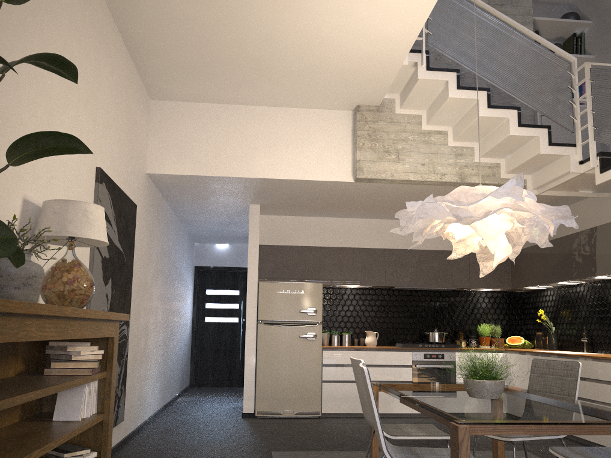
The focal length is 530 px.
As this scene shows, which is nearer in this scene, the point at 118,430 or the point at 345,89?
the point at 118,430

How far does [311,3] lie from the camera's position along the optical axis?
412cm

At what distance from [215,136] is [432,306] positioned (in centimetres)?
394

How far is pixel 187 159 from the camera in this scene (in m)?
5.78

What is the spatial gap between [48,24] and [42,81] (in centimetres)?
34

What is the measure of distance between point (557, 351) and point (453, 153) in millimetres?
2829

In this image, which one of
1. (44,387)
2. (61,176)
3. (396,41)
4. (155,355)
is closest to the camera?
(44,387)

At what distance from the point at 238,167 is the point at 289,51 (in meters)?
1.47

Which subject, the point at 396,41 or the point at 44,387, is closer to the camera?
the point at 44,387

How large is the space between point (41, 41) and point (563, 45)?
6284 millimetres

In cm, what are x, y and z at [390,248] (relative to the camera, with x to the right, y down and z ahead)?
(118, 28, 738)

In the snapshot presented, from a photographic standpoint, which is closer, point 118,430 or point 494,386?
point 494,386

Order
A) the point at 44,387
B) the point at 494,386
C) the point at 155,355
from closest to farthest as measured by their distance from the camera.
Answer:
the point at 44,387
the point at 494,386
the point at 155,355

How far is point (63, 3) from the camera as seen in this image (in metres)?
3.30

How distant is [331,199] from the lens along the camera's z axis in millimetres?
6705

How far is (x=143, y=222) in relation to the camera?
18.4 ft

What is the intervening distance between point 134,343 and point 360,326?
3.33m

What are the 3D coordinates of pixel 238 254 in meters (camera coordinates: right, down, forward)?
(-1.29, 0.49, 10.29)

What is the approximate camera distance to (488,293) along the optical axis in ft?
25.4

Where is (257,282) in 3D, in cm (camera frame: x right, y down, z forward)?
(-62, 69, 685)

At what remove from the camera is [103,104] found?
4145mm

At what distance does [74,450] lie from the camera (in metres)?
2.60

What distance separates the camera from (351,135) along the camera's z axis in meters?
6.01
